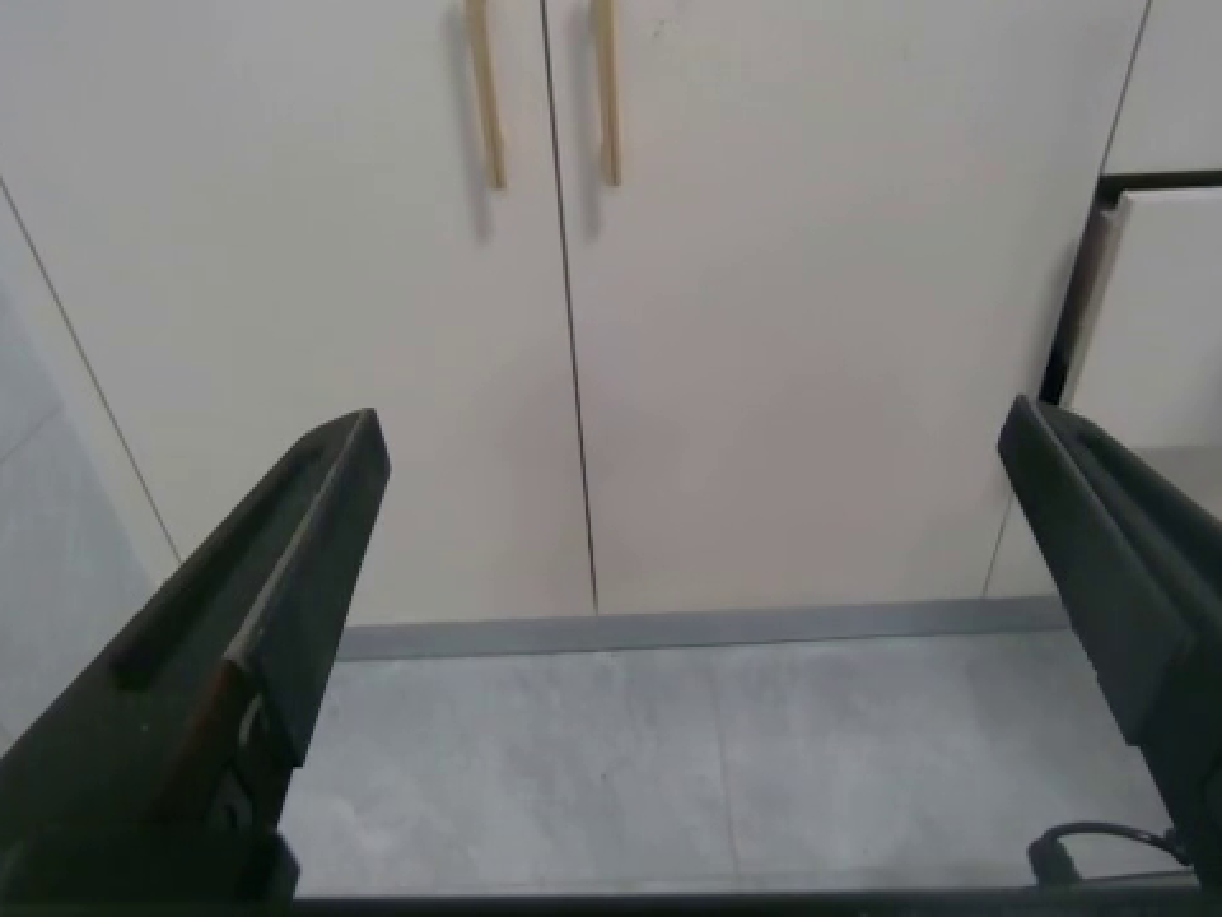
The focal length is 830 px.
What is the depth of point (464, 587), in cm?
82.3
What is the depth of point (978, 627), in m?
0.965
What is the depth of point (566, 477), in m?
0.748
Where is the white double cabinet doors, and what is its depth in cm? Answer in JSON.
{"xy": [793, 304], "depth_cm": 65.7}
